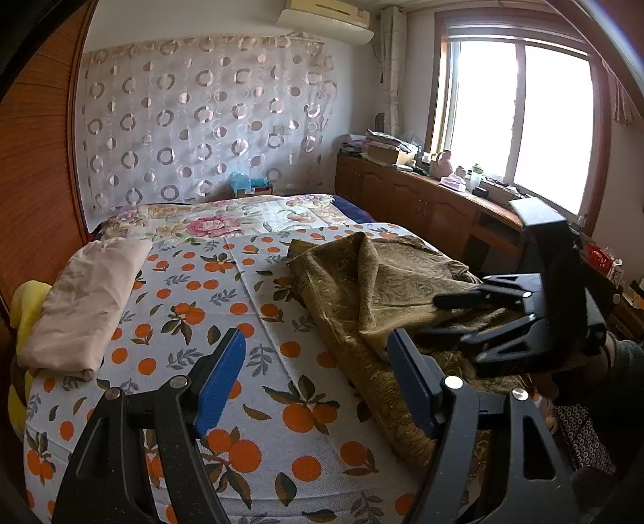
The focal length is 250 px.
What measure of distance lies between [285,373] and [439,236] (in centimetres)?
150.8

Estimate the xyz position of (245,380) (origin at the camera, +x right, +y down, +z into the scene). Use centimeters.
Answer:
(-5.8, 9.0, 18.7)

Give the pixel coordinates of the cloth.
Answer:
(374, 282)

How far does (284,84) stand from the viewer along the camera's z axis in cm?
158.2

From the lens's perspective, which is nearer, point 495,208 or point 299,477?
point 299,477

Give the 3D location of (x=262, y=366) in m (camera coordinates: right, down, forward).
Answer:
(-0.046, 0.082, 0.202)

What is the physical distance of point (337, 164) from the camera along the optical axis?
2.167 meters

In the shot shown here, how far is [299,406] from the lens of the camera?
17.4 cm

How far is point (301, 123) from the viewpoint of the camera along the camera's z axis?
6.008ft

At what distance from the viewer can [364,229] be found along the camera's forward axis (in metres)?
0.483

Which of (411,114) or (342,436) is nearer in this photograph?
(342,436)

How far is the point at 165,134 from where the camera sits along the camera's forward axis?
1396 mm

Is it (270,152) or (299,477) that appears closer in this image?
(299,477)

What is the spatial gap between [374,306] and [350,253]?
7.6 centimetres

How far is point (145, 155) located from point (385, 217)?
1908mm

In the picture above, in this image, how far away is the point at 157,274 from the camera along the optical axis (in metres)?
0.288

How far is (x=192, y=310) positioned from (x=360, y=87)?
2.411 meters

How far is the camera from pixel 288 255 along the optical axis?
1.192 ft
